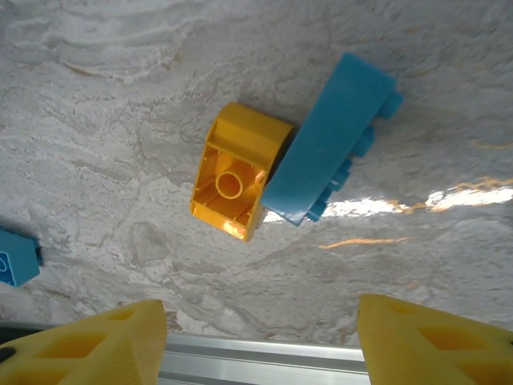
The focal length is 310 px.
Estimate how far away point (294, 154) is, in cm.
11.6
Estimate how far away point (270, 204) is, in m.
0.126
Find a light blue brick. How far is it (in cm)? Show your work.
Pixel: (329, 148)
Edges: (288, 222), (378, 69)
Apparent span = sqrt((378 - 288)^2 + (222 - 69)^2) = 178 px
Actual span: about 6.3 cm
Distance = focal length * actual span / apparent span = 310 * 6.3 / 178 = 11.0 cm
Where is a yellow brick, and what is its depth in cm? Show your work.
Pixel: (236, 168)
Edges: (215, 226), (258, 113)
Apparent span = sqrt((258 - 215)^2 + (226 - 113)^2) = 121 px
Actual span: about 5.7 cm
Distance = focal length * actual span / apparent span = 310 * 5.7 / 121 = 14.6 cm
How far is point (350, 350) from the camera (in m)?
0.178
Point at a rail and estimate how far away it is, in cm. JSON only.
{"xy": [256, 357], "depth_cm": 20.6}
